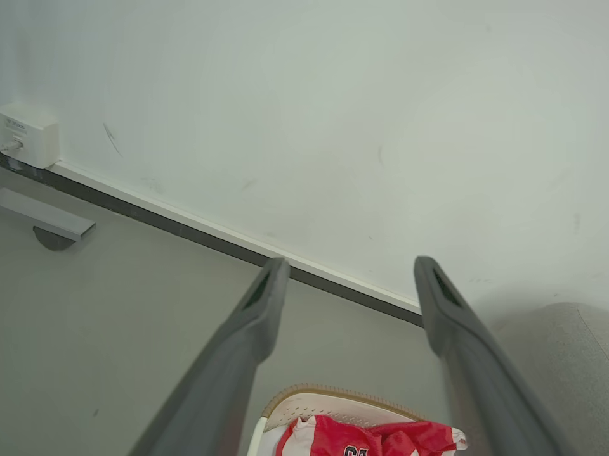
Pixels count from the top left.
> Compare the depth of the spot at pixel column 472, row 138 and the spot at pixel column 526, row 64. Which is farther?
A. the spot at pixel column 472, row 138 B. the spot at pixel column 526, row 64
A.
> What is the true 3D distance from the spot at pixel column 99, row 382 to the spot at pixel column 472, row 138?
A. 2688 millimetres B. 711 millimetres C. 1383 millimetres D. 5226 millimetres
B.
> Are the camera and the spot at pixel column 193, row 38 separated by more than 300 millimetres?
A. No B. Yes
B.
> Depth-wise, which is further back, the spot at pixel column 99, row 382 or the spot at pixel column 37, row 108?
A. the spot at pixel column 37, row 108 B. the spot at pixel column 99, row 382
A.
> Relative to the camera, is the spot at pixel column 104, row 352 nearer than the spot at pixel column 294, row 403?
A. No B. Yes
A.
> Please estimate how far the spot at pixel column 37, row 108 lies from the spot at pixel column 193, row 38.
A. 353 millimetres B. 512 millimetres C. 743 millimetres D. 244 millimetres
A.
